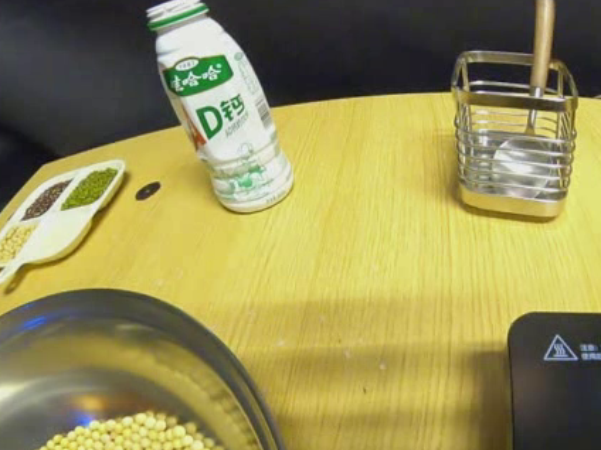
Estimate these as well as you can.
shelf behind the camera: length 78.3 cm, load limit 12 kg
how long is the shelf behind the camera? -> the shelf behind the camera is 78.3 cm long.
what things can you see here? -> a bottle, a wire basket with a wooden-handled utensil, a divided white dish, a metal bowl or pot with pale yellow beans, a black device and a wooden table.
How far would I have to move to get from the point at (x=451, y=329) to the light wooden table seen at (x=382, y=293) in a straight line in meters? Use a full sentence. -> A string stretched from the point at (x=451, y=329) to the light wooden table seen at (x=382, y=293) would measure 0.052 meters.
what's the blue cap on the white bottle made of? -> there's no blue cap, the bottle's top is white and green
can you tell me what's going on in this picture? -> a wooden table holds a white and green bottle, a wire basket with a utensil in it, a divided dish of beans or grains, a metal bowl or pot with pale yellow beans, and part of a black device.
